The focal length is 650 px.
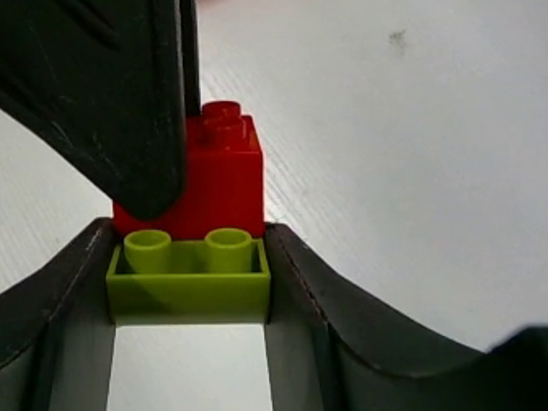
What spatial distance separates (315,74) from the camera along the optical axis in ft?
1.411

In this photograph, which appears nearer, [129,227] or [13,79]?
[13,79]

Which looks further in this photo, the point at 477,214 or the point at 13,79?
the point at 477,214

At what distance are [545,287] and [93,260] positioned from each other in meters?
0.342

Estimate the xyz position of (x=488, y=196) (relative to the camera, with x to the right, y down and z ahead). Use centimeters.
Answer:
(13.0, -0.7, 41.6)

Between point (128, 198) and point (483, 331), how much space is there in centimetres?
30.4

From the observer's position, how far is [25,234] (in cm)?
36.4

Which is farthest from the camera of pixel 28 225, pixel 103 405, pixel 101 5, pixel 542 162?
pixel 542 162

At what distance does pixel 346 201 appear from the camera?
0.401 meters

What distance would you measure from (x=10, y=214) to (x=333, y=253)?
7.56 inches

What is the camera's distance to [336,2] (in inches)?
17.88

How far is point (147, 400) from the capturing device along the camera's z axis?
13.54 inches

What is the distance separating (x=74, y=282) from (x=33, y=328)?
0.064ft

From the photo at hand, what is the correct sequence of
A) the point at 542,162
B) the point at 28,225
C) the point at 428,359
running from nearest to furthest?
the point at 428,359 → the point at 28,225 → the point at 542,162

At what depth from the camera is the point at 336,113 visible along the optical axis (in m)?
0.422

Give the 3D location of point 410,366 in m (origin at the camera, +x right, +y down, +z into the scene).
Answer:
(0.013, 0.016, 0.068)

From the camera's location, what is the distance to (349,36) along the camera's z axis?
0.445 meters

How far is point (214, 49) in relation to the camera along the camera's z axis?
1.399 ft

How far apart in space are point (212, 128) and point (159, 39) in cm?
2.9

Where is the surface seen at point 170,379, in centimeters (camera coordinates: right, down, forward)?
(-5.6, 9.3, 34.9)

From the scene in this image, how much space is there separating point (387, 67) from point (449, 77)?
0.042m

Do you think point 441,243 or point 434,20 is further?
point 434,20

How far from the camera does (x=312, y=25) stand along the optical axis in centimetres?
44.4
